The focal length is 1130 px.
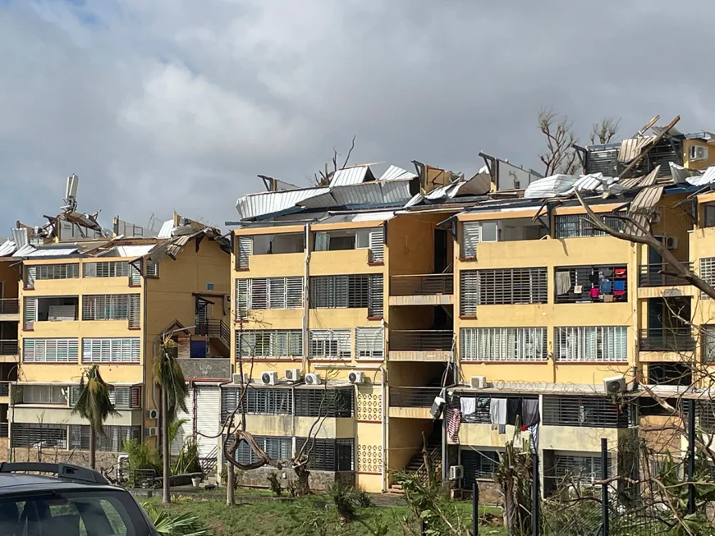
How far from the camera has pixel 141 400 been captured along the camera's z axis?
151 feet

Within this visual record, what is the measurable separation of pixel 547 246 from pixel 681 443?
306 inches

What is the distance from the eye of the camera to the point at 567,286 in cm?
3550

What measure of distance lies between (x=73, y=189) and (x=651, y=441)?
33850 millimetres

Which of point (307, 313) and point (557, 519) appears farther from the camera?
point (307, 313)

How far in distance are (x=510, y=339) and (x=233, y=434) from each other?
35.3 feet

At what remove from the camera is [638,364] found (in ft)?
111

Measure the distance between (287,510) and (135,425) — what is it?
1283cm

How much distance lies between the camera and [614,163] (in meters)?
41.3

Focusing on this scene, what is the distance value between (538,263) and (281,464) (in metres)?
11.1

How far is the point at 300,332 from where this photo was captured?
4121cm

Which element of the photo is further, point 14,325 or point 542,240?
point 14,325

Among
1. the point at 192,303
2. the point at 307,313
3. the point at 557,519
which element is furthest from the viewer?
the point at 192,303

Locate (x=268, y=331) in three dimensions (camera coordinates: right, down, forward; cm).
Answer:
(-333, 235, 4187)

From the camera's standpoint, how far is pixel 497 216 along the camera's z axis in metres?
37.1

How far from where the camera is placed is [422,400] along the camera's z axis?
38999 mm

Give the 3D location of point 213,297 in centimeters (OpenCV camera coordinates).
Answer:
(-645, 132, 5018)

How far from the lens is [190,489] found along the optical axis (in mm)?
40965

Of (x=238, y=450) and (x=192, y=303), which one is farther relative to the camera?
(x=192, y=303)

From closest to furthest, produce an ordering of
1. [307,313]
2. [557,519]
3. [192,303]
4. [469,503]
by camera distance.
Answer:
[557,519] → [469,503] → [307,313] → [192,303]

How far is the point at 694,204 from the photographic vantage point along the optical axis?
33.6m

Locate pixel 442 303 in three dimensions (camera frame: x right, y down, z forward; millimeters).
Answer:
(2909, 1204, 38514)

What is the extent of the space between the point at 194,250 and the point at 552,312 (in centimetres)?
1889
